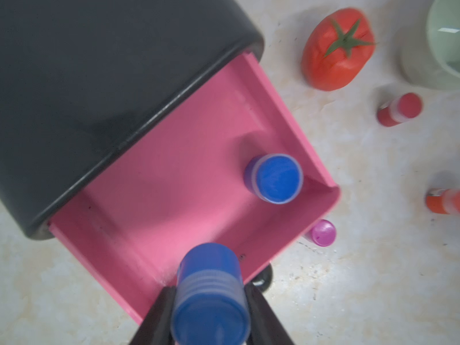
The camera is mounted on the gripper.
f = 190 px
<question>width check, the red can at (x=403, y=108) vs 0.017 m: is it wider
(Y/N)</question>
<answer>Y</answer>
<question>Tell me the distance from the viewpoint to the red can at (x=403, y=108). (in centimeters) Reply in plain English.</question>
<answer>The distance between the lens and the red can at (x=403, y=108) is 24.9 cm.</answer>
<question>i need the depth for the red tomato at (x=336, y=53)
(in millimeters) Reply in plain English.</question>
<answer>Relative to the camera, the red tomato at (x=336, y=53) sits at a depth of 224 mm.</answer>
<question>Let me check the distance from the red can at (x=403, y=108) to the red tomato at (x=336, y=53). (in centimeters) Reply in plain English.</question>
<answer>Taking depth into account, the red can at (x=403, y=108) and the red tomato at (x=336, y=53) are 11.9 cm apart.</answer>
